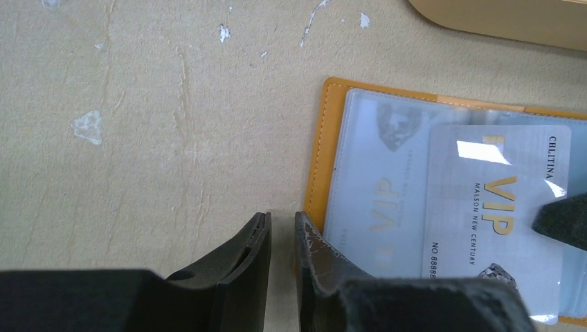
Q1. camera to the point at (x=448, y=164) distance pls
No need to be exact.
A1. Close to 0.14 meters.

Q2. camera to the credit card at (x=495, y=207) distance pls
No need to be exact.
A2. Close to 0.13 meters.

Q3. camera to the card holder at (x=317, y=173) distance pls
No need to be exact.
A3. Close to 0.15 meters.

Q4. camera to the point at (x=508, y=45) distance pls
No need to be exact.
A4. Close to 0.15 meters.

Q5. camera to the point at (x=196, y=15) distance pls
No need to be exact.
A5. Close to 0.15 meters.

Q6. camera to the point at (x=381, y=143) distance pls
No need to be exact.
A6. Close to 0.15 meters.

